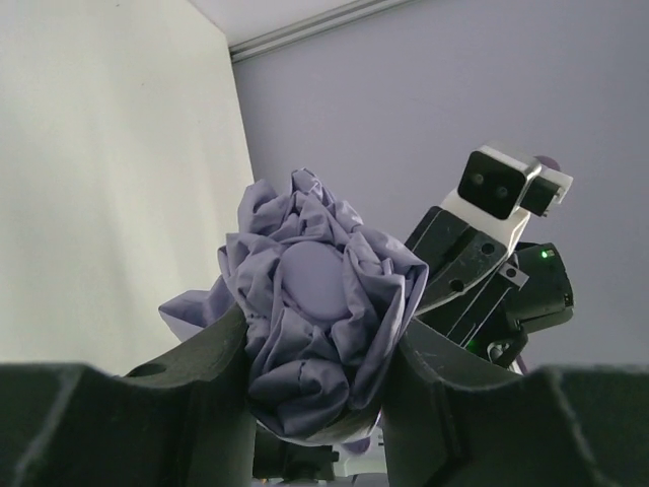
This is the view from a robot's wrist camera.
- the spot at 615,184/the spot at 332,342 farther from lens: The spot at 615,184
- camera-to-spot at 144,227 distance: 0.49 metres
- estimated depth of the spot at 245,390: 0.09 metres
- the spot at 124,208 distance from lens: 0.47 metres
